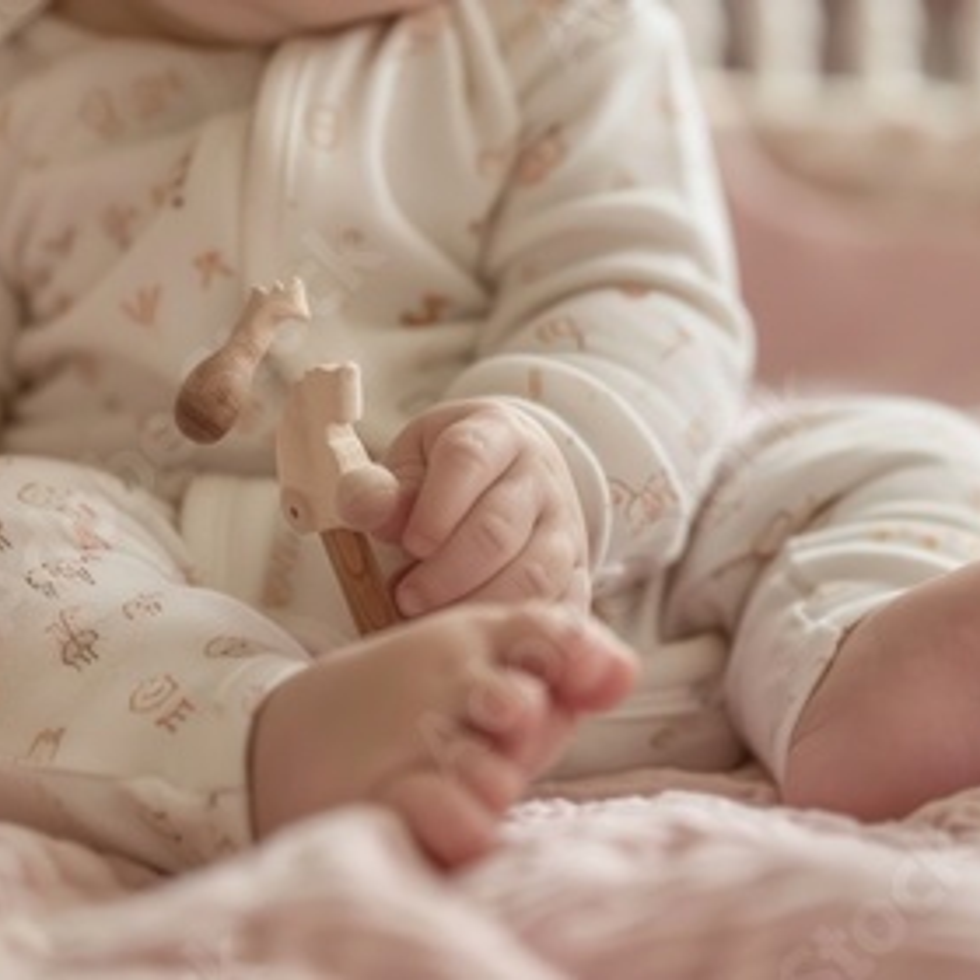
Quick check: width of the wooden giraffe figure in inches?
about 1.6 inches
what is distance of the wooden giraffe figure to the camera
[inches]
about 37.3 inches
